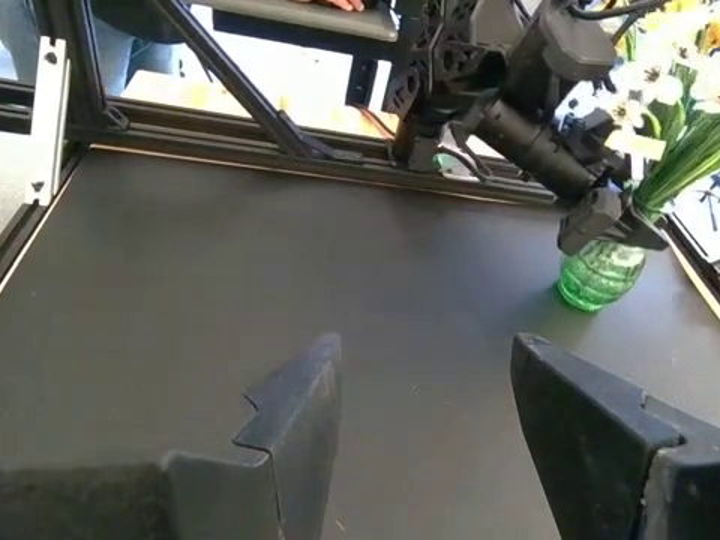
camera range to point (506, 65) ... 15 in
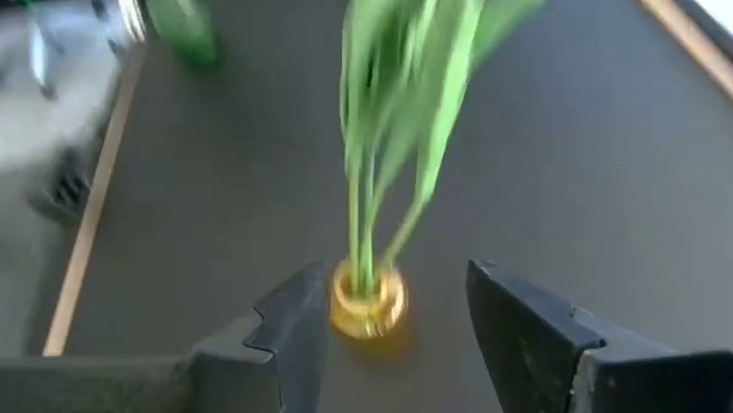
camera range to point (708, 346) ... 12 in
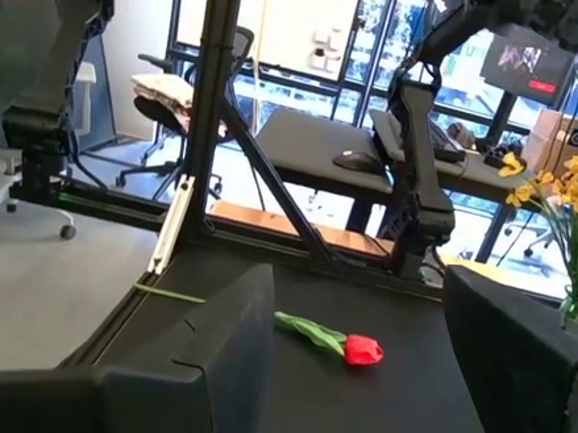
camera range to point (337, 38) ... 124 in
